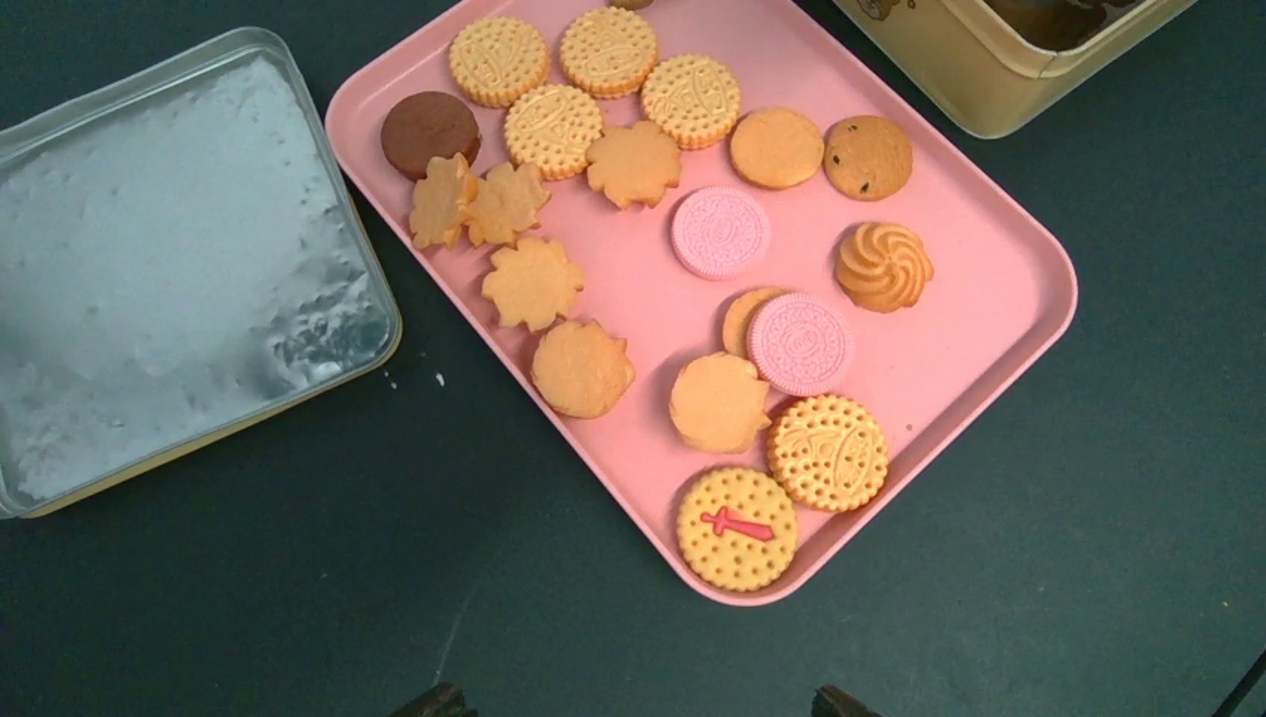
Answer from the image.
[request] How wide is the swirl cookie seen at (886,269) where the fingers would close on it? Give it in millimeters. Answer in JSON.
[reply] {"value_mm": 40}
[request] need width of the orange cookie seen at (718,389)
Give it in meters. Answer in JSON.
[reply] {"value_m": 0.037}
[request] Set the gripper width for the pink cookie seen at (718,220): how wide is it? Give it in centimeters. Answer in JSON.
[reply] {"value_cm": 4.3}
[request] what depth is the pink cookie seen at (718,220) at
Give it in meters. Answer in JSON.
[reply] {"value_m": 0.291}
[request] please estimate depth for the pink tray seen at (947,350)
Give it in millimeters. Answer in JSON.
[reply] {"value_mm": 281}
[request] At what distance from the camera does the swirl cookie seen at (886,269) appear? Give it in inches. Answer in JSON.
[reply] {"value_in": 10.9}
